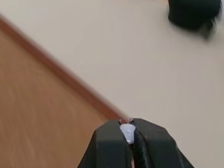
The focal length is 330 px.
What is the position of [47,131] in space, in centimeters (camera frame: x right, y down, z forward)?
(-5.3, 3.8, 25.7)

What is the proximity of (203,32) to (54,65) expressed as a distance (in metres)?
0.28

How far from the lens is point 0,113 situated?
25.4 centimetres

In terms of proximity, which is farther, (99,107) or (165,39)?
(165,39)

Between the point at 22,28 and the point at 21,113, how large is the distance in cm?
13.8

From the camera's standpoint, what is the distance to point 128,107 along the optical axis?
0.32m

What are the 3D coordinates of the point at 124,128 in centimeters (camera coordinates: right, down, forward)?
(0.3, 1.3, 9.0)

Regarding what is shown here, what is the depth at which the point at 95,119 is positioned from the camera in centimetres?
28.7

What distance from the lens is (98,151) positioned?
0.07 metres

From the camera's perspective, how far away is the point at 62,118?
0.898 ft

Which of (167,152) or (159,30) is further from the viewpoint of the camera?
(159,30)

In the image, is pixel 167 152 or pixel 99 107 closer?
pixel 167 152

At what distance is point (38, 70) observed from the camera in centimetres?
31.4

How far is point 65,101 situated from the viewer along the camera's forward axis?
0.956ft

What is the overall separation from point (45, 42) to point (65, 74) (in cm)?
6.0

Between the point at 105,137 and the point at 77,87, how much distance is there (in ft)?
0.77

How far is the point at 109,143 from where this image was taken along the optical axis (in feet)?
0.25

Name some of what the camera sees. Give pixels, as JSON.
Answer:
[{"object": "white-headed pushpin", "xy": [127, 133]}]
